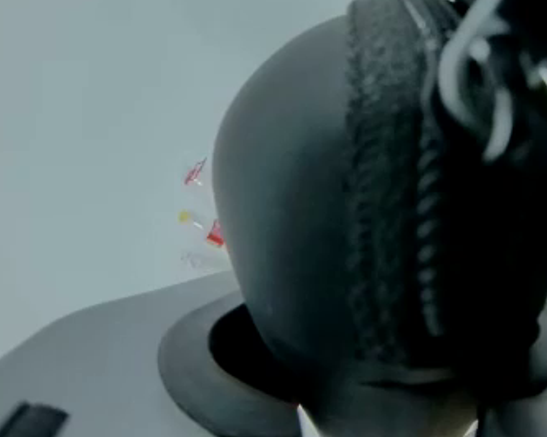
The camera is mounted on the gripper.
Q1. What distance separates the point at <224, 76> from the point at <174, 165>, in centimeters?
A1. 24 cm

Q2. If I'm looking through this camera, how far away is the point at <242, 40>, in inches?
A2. 18 in

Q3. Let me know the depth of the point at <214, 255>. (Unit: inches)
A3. 29 in

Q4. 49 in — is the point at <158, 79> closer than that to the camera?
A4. Yes

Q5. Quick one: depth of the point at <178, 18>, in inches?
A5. 17 in

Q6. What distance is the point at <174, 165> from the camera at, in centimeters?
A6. 62 cm

